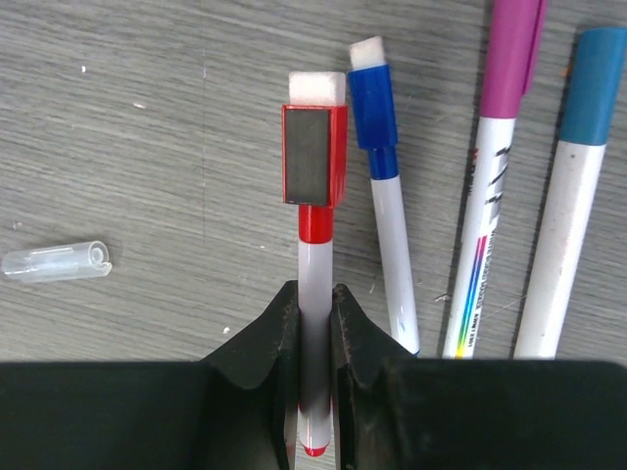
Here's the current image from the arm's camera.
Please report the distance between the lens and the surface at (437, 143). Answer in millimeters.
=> about 135 mm
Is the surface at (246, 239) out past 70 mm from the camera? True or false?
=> true
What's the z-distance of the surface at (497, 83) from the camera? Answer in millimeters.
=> about 118 mm
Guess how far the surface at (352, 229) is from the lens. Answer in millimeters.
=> about 150 mm
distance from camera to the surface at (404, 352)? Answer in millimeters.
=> about 86 mm
